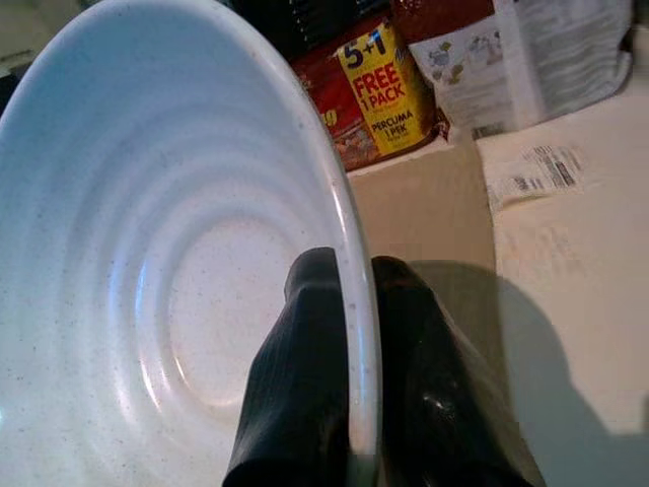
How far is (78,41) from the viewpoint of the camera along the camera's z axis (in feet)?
0.350

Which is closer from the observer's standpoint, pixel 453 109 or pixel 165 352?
pixel 165 352

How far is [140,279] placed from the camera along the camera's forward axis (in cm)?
15.8

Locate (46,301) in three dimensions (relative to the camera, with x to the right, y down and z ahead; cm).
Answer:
(-10.7, 2.4, 15.8)

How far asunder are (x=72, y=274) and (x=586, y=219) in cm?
25.7

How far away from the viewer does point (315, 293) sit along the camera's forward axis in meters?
0.067

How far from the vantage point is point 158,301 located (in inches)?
6.13

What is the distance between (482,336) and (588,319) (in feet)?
0.151

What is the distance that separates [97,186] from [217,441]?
99 millimetres

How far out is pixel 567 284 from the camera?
202mm

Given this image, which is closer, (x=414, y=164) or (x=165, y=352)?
(x=165, y=352)

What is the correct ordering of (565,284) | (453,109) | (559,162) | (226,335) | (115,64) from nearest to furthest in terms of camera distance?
(115,64) → (226,335) → (565,284) → (559,162) → (453,109)

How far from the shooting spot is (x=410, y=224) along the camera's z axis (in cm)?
31.0

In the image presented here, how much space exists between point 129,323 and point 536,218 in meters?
0.230

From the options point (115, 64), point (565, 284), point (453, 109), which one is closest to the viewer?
point (115, 64)

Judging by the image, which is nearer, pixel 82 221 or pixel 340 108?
pixel 82 221

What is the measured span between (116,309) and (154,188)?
0.052 metres

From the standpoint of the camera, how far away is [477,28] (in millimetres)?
316

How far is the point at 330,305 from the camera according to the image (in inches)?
2.56

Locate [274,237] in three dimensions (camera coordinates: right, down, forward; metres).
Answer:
(-0.015, 0.000, 0.122)

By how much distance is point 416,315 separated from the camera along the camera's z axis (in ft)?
0.212

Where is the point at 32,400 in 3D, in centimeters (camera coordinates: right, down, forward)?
(-10.7, 6.0, 15.1)

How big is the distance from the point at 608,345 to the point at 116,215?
0.202m
